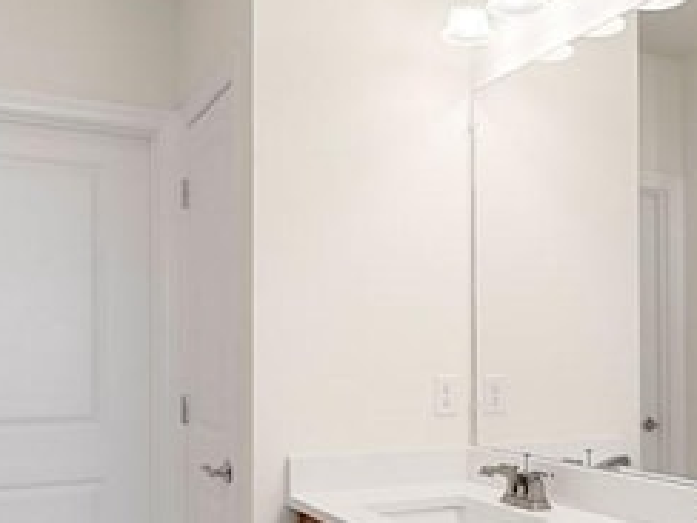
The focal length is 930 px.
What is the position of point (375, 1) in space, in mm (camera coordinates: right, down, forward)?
(89, -714, 2662)

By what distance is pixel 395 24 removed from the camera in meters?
2.68

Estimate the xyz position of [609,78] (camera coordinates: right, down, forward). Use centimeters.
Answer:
(64, -44, 223)

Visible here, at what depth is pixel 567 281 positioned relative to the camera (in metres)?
2.38

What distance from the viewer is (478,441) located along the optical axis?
263cm

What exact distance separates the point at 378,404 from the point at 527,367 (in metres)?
0.42

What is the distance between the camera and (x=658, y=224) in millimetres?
2050

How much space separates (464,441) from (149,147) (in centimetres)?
158

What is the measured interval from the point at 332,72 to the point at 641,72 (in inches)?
33.8

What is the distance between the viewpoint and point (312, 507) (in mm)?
2264

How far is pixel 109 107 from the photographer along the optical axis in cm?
334

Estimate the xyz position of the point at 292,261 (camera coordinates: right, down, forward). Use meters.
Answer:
(-0.14, 0.00, 2.49)

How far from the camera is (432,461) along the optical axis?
2.57 metres

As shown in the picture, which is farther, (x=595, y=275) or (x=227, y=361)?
(x=227, y=361)

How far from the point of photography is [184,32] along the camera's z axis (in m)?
3.34

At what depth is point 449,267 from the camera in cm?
267

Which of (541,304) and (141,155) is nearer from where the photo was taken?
(541,304)

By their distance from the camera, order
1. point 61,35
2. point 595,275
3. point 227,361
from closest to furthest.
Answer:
point 595,275 < point 227,361 < point 61,35

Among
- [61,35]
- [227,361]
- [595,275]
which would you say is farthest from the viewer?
[61,35]

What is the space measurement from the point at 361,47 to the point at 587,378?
3.61ft

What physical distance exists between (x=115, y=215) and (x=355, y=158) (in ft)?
3.70

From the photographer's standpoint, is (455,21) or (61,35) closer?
(455,21)

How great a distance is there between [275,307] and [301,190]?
0.32 metres
